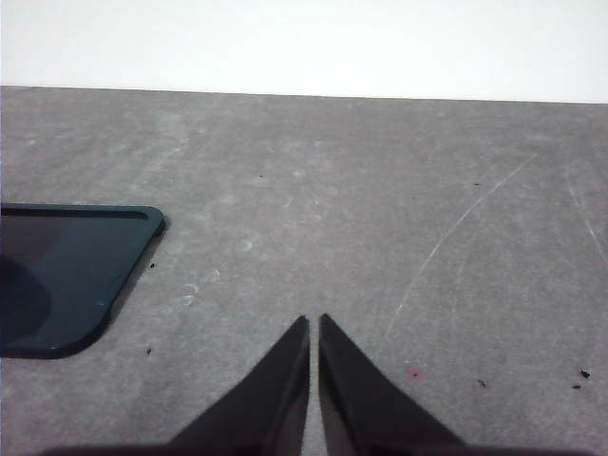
Question: Tell me how much more distant point [440, 124] is than point [229, 343]. In centimetres, please. Roughly is fine. Tell me briefly.
Answer: 31 centimeters, approximately.

Question: Compute the depth difference, the tray @ [66, 275] minus point [106, 425]. In centimetres, please. Roughly is fine. Answer in a sentence.
Answer: It's 9 centimeters farther away.

Question: Point [73, 339] or point [537, 433], which one's closer? Answer in a sentence.
Answer: Point [537, 433] is closer.

